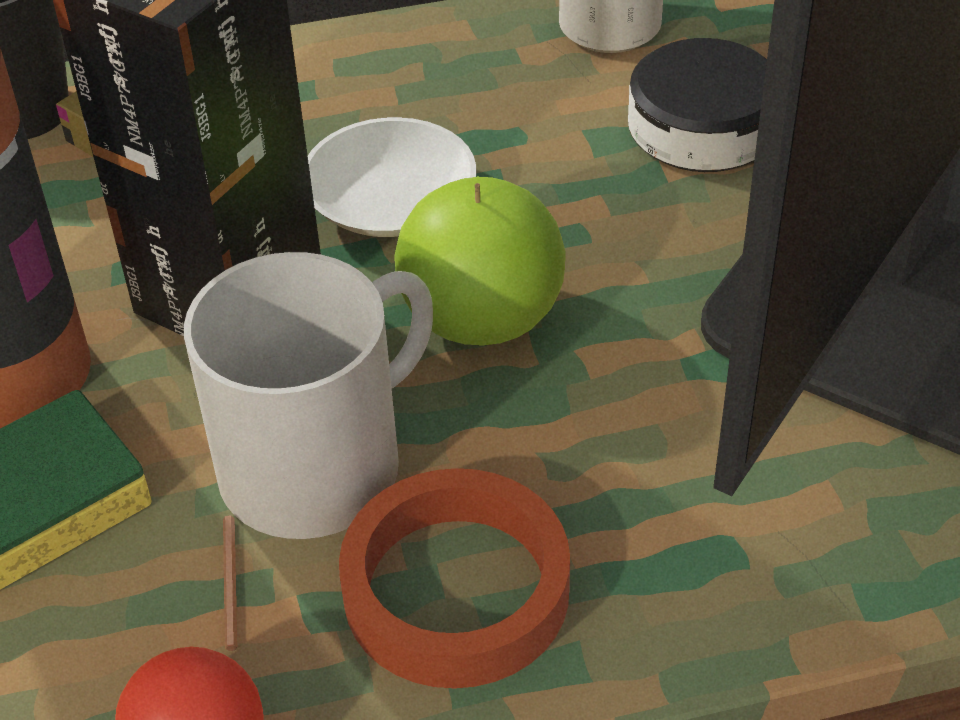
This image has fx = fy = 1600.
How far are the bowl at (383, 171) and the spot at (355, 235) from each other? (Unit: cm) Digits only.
5.0
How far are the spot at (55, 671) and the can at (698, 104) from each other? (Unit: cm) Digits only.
44.7
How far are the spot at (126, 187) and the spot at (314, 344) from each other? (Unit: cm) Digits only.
11.4
